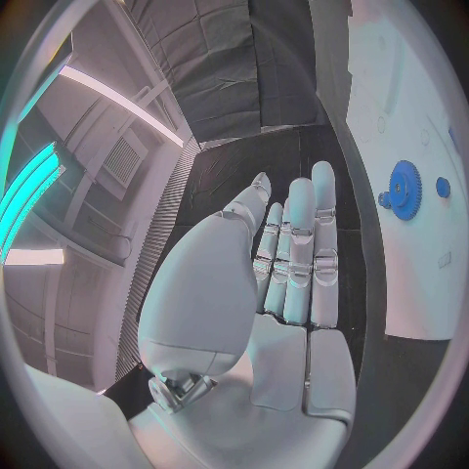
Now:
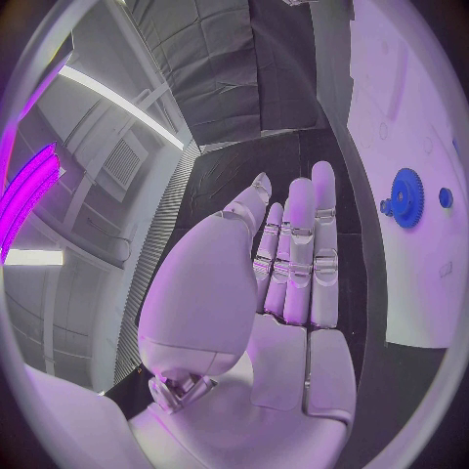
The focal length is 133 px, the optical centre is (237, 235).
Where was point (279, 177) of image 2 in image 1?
[279, 174]
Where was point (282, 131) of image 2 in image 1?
[282, 127]
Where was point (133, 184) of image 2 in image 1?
[133, 182]
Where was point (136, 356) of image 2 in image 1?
[137, 353]
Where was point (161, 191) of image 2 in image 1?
[161, 189]
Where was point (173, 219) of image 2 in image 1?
[173, 216]
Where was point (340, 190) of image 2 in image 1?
[340, 186]
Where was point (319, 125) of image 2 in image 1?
[319, 121]
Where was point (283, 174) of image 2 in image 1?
[283, 171]
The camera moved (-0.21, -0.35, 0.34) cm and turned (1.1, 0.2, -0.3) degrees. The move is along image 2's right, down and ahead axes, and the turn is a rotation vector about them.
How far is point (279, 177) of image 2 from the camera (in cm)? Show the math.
In image 1: (279, 174)
Lens distortion: too large to triangulate
Depth by eye: about 86.3 cm
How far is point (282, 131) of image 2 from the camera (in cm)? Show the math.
In image 1: (282, 127)
Lens distortion: too large to triangulate
Depth by eye: about 105.2 cm
